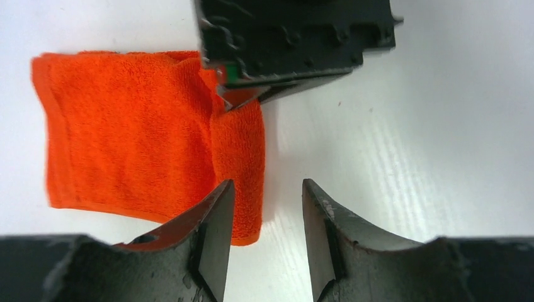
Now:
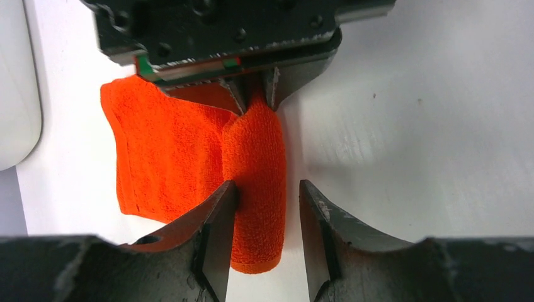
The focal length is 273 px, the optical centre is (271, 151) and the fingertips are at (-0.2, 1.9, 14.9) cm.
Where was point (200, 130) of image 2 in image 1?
[177, 119]
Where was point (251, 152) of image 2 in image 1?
[247, 141]
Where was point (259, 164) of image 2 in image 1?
[252, 151]
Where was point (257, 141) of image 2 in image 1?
[251, 131]
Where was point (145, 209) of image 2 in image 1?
[90, 201]
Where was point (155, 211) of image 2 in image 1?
[106, 201]
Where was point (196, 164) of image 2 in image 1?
[168, 152]
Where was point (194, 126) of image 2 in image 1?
[171, 115]
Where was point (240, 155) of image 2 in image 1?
[237, 143]
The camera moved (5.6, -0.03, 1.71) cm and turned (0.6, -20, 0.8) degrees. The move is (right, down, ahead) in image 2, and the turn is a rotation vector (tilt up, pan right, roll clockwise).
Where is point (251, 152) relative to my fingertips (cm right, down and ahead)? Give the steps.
Match in image 1: (247, 141)
Lens distortion: small
With the camera's turn undone = (247, 141) rotated by (-0.6, 20, -0.8) degrees = (344, 143)
Disparity in x = 344 − 251 = 93 px
Pixels from centre = 344 − 271 = 73 px
Depth = (focal length × move right − pixels from centre × move ahead) / disparity = (273 × 5.6 − 73 × 1.71) / 93 = (1528.8 − 124.83) / 93 = 1403.97 / 93 = 15.1 cm
Right of the camera = (x − centre x) × depth / focal length = (251 − 271) × 15.1 / 273 = -1.1 cm
Down from the camera = (y − centre y) × depth / focal length = (152 − 151) × 15.1 / 273 = 0.1 cm
Offset = (right, down, depth) − fingertips = (-1.1, 0.1, 15.1) − (-0.2, 1.9, 14.9) = (-0.9, -1.8, 0.2) cm
If I closed now, would that point be between the fingertips? no
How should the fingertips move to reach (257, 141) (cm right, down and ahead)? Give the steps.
Match in image 1: (251, 131)
Lens distortion: small
With the camera's turn undone = (251, 131) rotated by (-0.6, 20, -0.8) degrees = (348, 133)
Disparity in x = 348 − 257 = 91 px
Pixels from centre = 348 − 271 = 77 px
Depth = (focal length × move right − pixels from centre × move ahead) / disparity = (273 × 5.6 − 77 × 1.71) / 91 = (1528.8 − 131.67) / 91 = 1397.13 / 91 = 15.4 cm
Right of the camera = (x − centre x) × depth / focal length = (257 − 271) × 15.4 / 273 = -0.8 cm
Down from the camera = (y − centre y) × depth / focal length = (141 − 151) × 15.4 / 273 = -0.6 cm
Offset = (right, down, depth) − fingertips = (-0.8, -0.6, 15.4) − (-0.2, 1.9, 14.9) = (-0.6, -2.5, 0.5) cm
If I closed now, would that point be between the fingertips? no
